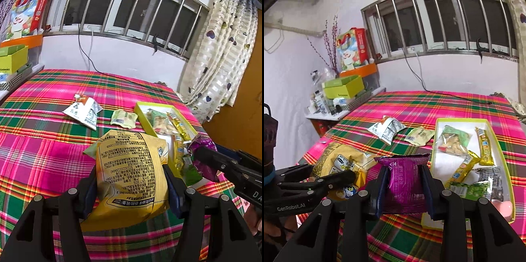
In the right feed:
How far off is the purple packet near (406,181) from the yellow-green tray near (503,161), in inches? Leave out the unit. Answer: 8
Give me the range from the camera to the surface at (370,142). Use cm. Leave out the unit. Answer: 38
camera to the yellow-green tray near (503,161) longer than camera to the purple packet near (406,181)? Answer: Yes.
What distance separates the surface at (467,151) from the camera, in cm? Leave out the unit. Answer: 22
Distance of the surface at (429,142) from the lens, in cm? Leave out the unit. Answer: 31
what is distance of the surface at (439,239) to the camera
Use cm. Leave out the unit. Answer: 13
